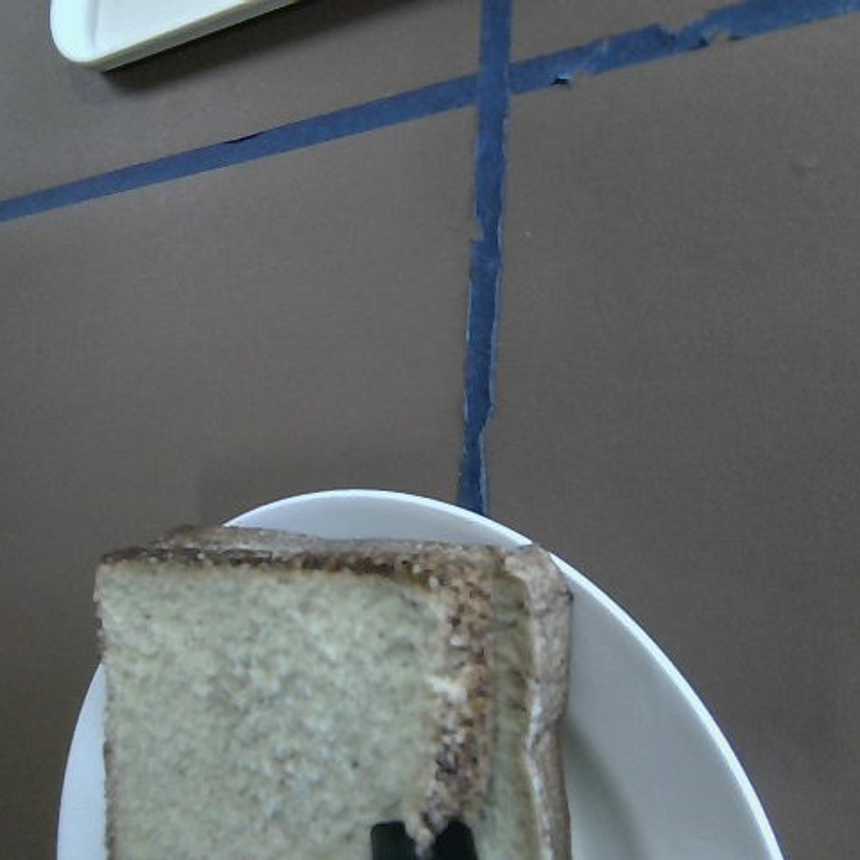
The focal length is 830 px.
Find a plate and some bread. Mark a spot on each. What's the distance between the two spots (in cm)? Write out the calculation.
Plate: at (660, 789), depth ≈ 16.7 cm
Bread: at (314, 690), depth ≈ 15.6 cm
Gap in the image plane ≈ 7.3 cm
Depth gap = 16.7 − 15.6 = 1.1 cm
Straight-line distance = √(gap in the image plane² + depth gap²) = √(7.3² + 1.1²) = 7.4 cm
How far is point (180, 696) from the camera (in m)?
0.17
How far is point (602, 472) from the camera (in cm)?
20.8
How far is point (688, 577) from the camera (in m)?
0.19
